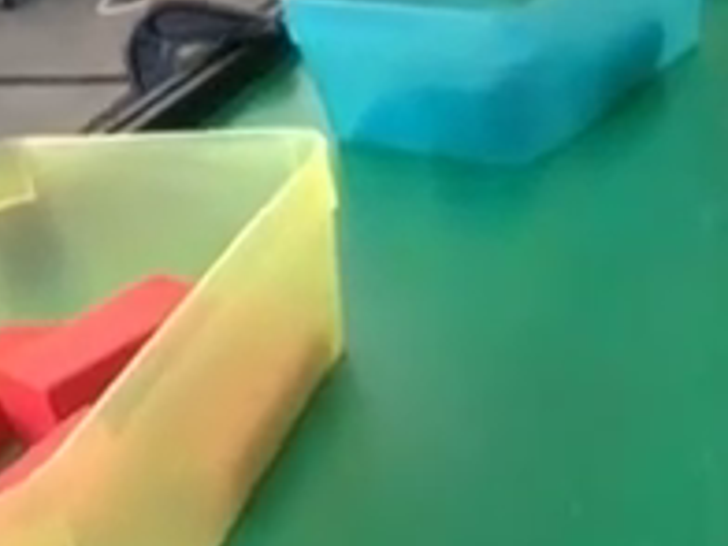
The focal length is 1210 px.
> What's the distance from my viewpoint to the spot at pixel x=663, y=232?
~0.453 meters.
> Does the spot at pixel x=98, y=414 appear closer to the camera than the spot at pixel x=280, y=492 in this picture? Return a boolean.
True
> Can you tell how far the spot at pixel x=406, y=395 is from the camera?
~0.389 meters.
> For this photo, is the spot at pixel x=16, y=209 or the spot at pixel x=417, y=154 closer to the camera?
The spot at pixel x=16, y=209.
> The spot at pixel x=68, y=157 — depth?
~0.406 meters.
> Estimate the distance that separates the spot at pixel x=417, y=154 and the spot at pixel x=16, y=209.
~0.189 meters.
